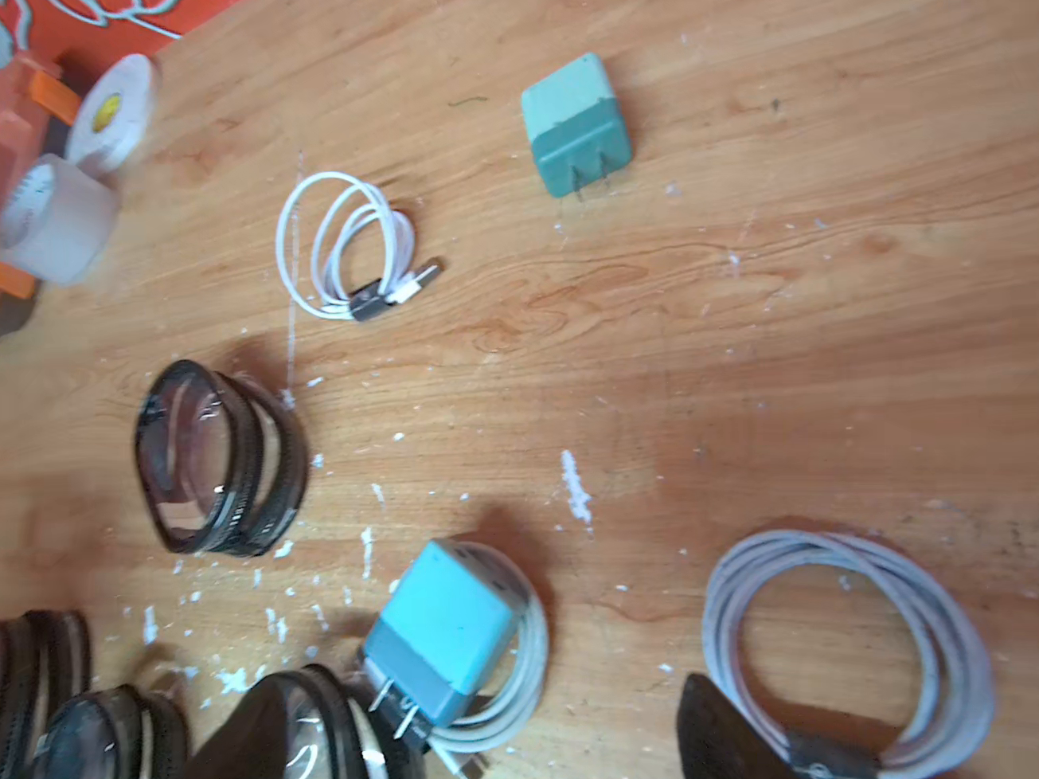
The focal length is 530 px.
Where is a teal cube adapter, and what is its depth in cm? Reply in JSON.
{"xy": [574, 123], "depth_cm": 23.2}
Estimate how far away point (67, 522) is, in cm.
36.8
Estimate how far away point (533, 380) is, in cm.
23.6
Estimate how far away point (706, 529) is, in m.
0.188
